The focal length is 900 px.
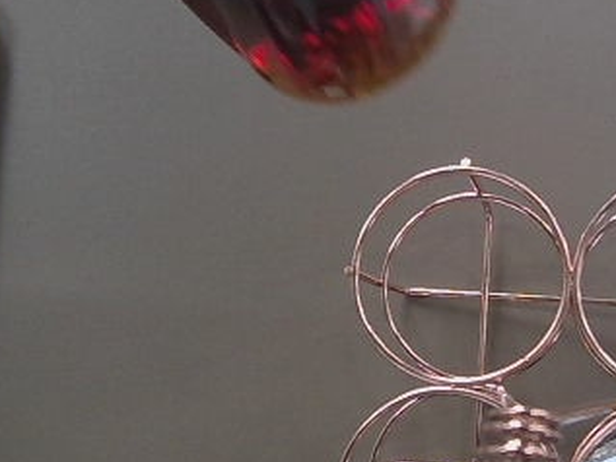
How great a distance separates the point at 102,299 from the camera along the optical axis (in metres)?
0.493

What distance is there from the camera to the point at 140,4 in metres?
0.515

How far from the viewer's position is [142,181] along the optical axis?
0.499 metres

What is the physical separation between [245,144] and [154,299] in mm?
95

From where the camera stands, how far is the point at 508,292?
46.0cm

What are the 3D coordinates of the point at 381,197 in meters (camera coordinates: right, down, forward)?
(0.039, -0.018, 0.478)

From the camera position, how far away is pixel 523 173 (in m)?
0.468

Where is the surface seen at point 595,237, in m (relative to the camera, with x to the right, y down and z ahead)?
(0.146, 0.004, 0.446)

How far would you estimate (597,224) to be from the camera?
45.6 centimetres

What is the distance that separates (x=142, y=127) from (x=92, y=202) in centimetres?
4.9

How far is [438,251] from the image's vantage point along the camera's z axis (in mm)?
469

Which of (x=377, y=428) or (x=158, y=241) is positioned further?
(x=158, y=241)

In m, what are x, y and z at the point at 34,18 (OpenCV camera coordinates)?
(-0.151, -0.118, 0.523)

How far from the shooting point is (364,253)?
0.475m

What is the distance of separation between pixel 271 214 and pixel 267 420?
0.107m

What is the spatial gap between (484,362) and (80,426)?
211 millimetres

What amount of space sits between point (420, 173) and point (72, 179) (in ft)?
0.614

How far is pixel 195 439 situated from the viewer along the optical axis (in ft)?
1.554

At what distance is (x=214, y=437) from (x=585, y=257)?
0.212 meters
